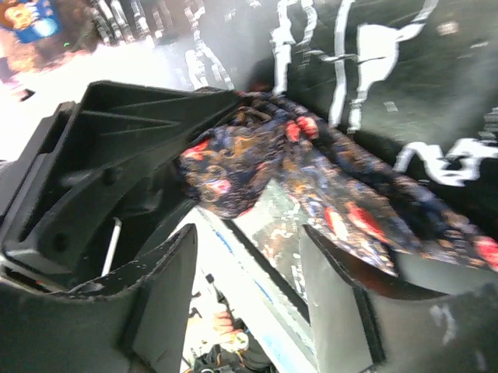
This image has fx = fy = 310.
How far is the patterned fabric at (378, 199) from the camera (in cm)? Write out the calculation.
Actual size ≈ 12.2 cm
Opposite edges: (197, 139), (481, 233)
Size in the image = √((481 - 197)² + (233 - 139)²) = 299 px
Distance from the camera = focal length × actual size / size in the image = 310 × 12.2 / 299 = 12.6 cm
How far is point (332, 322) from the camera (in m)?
0.093
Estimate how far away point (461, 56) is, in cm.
7.8
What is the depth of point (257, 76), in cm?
16.2
